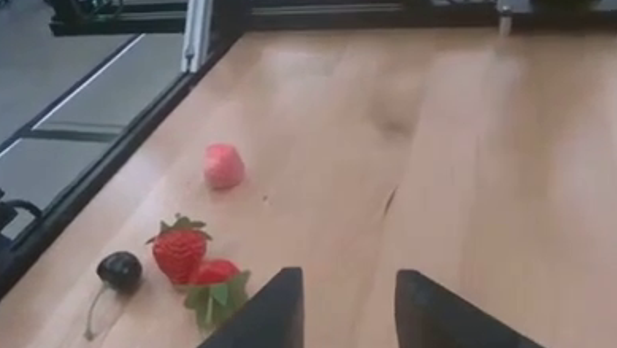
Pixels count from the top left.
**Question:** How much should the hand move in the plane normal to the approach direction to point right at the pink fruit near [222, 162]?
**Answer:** left: 7.1 cm, then down: 4.1 cm

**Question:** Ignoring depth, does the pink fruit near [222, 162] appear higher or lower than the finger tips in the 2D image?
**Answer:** higher

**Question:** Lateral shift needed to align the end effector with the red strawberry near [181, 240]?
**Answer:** left: 8.4 cm

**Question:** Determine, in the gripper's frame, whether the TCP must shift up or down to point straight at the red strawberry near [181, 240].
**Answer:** down

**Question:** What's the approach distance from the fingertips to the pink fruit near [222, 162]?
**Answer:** 27.6 cm

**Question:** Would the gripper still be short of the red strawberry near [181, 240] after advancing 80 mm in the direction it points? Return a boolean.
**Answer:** true

